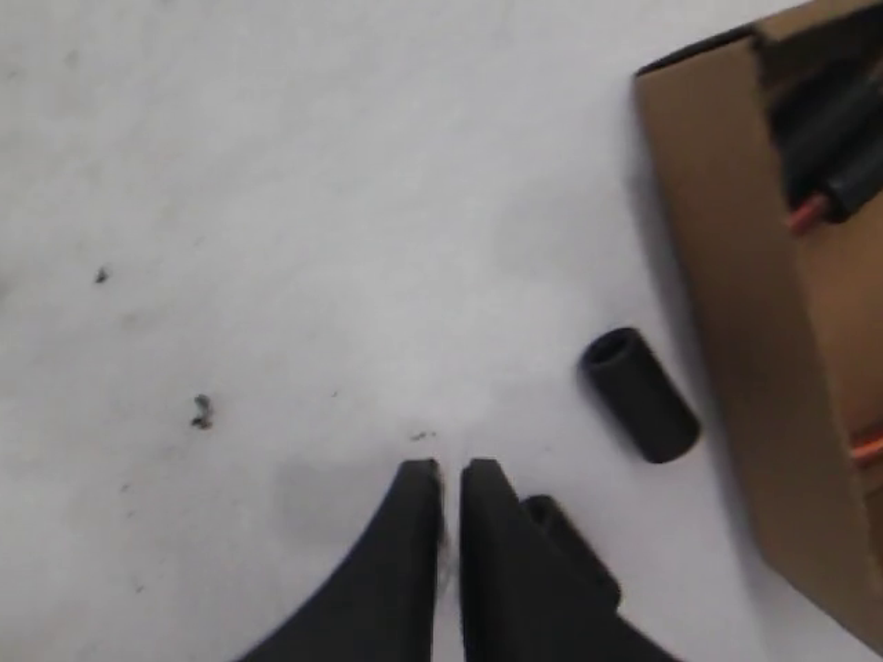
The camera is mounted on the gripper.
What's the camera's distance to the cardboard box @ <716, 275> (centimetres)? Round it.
17 centimetres
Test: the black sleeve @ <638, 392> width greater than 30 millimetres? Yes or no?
no
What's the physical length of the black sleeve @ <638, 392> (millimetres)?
39 millimetres
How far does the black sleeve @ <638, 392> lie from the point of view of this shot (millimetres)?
178 millimetres
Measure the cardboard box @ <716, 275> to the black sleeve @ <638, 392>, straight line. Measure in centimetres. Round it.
4 centimetres
